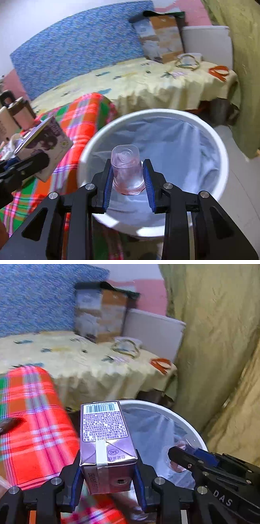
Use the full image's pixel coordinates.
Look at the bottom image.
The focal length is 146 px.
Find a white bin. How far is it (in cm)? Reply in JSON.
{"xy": [160, 410], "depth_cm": 33.2}
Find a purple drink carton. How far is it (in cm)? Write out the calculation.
Location: (104, 439)
Endpoints: (80, 450), (134, 446)
Apparent size = √((134 - 80)² + (450 - 446)²) = 54 px
Real size ≈ 3.5 cm
Depth = focal length · real size / apparent size = 146 · 3.5 / 54 = 9.5 cm
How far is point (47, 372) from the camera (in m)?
0.38
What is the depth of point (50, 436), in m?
0.21
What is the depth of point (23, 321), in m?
0.95
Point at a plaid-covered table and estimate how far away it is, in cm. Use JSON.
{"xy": [39, 439], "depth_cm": 19.9}
